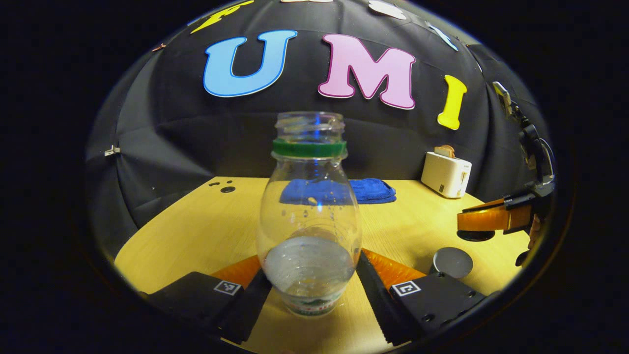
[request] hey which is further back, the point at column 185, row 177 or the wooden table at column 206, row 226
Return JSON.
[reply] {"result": "point at column 185, row 177"}
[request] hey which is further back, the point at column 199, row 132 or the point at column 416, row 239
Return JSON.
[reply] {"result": "point at column 199, row 132"}
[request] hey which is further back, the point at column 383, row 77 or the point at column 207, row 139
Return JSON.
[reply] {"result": "point at column 207, row 139"}
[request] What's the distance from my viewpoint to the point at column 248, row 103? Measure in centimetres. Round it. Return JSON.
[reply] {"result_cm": 40}
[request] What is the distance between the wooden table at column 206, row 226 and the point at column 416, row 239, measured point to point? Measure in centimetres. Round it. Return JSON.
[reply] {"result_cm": 45}
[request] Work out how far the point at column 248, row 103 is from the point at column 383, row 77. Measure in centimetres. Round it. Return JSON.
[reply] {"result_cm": 44}
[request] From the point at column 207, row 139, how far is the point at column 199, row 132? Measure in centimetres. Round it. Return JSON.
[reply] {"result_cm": 5}
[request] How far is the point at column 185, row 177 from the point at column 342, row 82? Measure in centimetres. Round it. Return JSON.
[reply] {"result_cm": 70}
